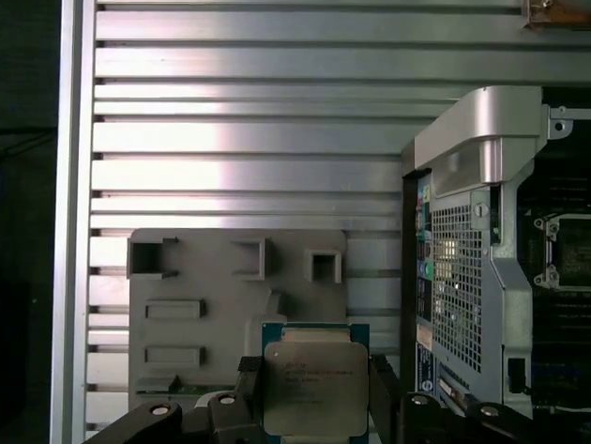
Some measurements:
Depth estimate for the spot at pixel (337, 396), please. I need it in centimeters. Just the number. 15.0
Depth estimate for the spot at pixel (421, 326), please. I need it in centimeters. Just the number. 34.9
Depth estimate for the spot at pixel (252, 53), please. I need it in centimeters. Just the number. 39.2
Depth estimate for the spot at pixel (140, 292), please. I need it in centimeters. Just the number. 37.3
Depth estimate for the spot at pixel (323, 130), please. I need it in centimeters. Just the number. 38.9
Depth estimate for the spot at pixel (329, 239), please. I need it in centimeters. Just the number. 37.8
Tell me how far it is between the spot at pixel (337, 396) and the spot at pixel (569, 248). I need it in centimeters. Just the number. 33.1
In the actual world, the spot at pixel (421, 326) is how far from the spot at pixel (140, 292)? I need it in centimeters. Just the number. 27.8
